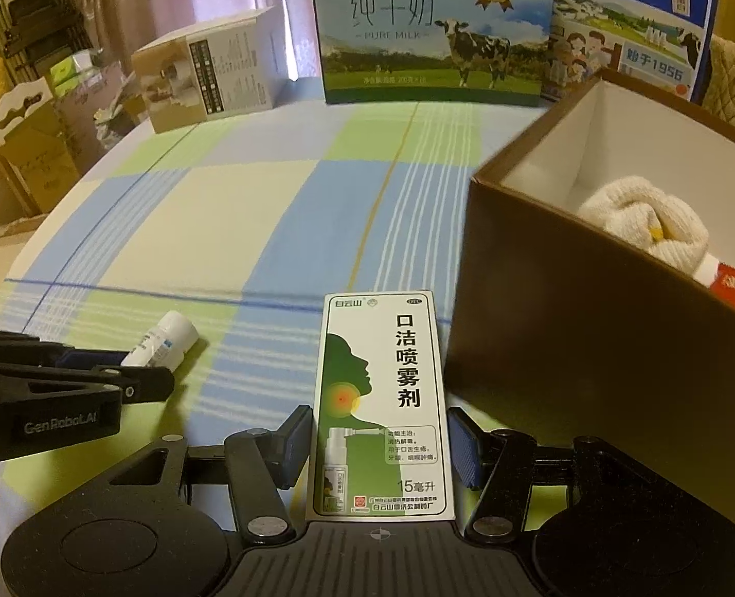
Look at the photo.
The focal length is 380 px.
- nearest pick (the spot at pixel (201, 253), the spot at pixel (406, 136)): The spot at pixel (201, 253)
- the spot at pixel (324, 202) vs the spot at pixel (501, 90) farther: The spot at pixel (501, 90)
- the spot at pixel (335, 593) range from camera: 0.041 m
